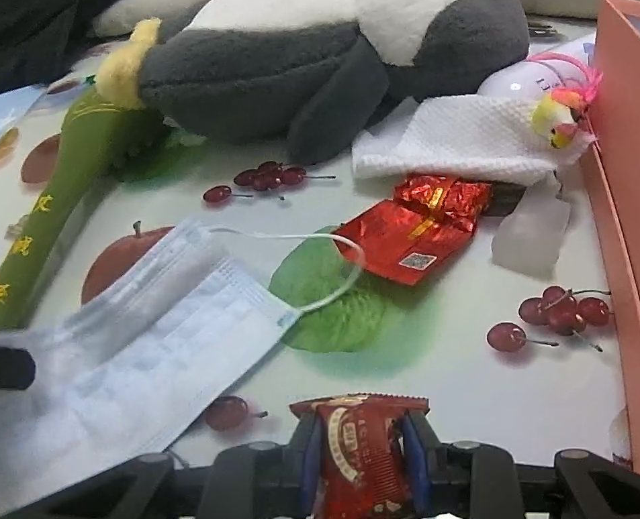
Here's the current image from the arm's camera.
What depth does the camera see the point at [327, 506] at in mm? I'd estimate 112mm.
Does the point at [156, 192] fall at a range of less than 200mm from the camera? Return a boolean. False
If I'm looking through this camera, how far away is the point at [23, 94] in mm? That's 566mm.
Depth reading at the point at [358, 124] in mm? It's 342mm away.
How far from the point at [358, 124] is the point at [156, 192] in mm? 153mm or so.
